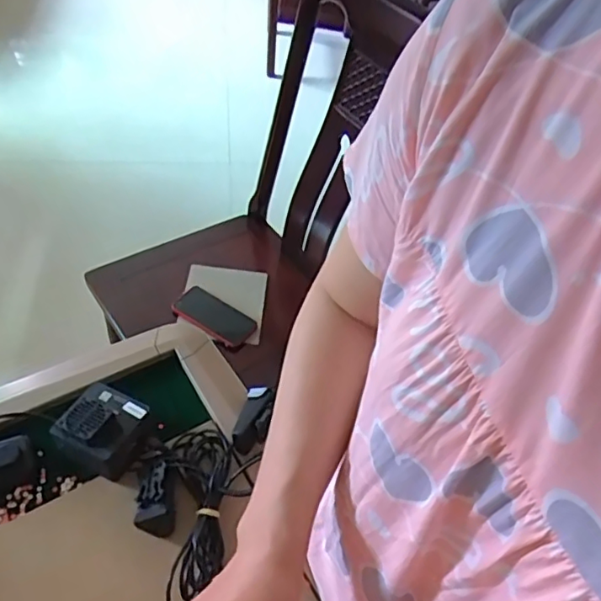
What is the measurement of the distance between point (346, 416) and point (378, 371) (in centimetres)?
9.2

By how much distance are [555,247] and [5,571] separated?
1.789 feet

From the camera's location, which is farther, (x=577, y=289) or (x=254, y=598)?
(x=254, y=598)

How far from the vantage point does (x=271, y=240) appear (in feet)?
4.290

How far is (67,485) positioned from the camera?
58.6cm

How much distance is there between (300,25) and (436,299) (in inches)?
33.32

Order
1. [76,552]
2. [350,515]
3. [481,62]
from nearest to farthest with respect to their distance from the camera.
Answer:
[481,62] < [350,515] < [76,552]

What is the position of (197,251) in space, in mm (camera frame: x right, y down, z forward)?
(-224, -107, 1228)

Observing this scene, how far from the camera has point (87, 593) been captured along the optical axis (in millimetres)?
524

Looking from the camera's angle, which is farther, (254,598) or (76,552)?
(76,552)

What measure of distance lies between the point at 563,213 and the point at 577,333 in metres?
0.050

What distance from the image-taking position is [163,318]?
1.255m

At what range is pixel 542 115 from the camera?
0.240 metres

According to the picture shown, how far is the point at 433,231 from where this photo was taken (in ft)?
0.985

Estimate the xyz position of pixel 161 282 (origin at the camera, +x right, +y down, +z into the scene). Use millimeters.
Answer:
(-296, -38, 1202)

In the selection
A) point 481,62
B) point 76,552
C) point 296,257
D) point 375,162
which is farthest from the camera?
point 296,257

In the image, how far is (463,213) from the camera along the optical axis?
27.7 cm

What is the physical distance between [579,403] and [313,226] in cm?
94.5

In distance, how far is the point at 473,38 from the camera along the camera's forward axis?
254mm

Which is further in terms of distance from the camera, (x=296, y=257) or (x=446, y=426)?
(x=296, y=257)

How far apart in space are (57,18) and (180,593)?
265.7 centimetres

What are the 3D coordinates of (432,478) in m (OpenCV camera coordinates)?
(0.072, 0.098, 0.310)

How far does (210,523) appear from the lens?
54.0 centimetres
